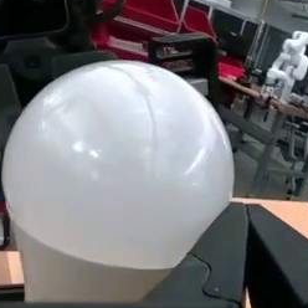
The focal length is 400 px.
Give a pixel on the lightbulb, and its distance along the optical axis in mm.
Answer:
(118, 165), 95 mm

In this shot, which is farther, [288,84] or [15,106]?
[288,84]

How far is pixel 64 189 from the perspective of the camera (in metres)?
0.095

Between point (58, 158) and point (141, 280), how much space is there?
34 mm

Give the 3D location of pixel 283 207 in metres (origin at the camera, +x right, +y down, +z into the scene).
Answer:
(0.417, 0.173, 1.247)

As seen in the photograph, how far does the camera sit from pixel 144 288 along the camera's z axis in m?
0.095

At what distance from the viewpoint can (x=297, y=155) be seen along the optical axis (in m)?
3.608

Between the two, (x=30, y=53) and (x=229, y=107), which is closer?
(x=30, y=53)

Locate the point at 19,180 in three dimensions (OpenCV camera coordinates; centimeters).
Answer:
(-3.2, 0.6, 10.0)

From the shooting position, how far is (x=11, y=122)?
0.582ft

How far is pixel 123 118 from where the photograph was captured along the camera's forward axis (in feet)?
0.330

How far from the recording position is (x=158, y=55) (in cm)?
22.8

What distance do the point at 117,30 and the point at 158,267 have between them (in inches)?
131.18

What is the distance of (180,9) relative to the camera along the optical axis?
346.9 cm

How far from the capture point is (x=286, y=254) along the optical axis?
2.82 inches

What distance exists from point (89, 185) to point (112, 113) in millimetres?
19

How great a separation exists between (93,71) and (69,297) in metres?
0.057

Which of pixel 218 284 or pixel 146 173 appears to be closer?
pixel 218 284
